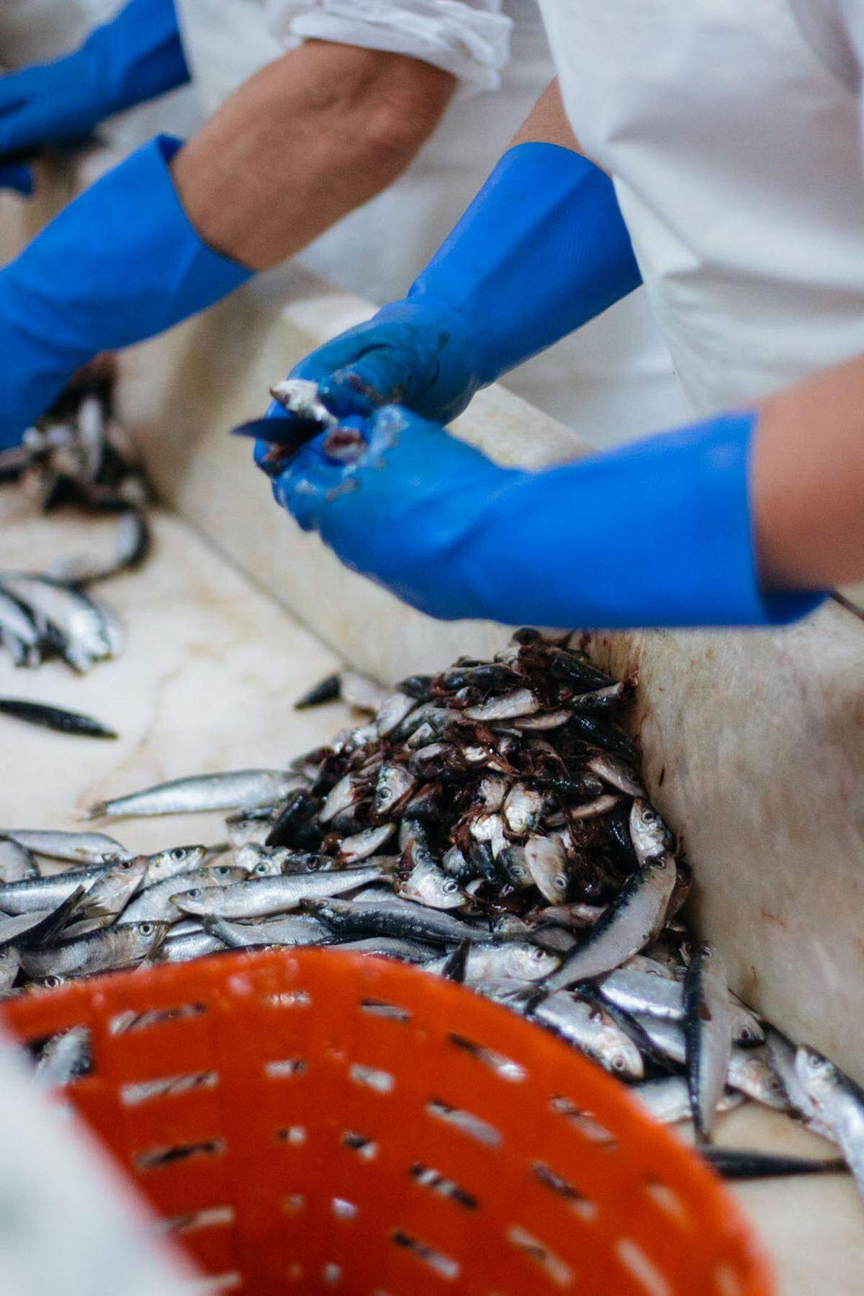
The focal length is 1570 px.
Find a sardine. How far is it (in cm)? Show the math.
Position in the image: (271, 892)
Edge pixels: (178, 908), (382, 874)
Size in the image = sqrt((382 - 178)**2 + (908 - 874)**2) = 207 px
Real size ~ 12.5 cm
Depth = focal length * real size / size in the image = 1570 * 12.5 / 207 = 94.8 cm
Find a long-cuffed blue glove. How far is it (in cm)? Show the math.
Position in the image: (546, 526)
Edge pixels: (277, 499), (821, 596)
Size in the image = sqrt((821 - 277)**2 + (596 - 499)**2) = 553 px
Real size ~ 24.8 cm
Depth = focal length * real size / size in the image = 1570 * 24.8 / 553 = 70.4 cm
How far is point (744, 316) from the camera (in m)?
0.80
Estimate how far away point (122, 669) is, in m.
1.25
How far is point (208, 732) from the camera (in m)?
1.19
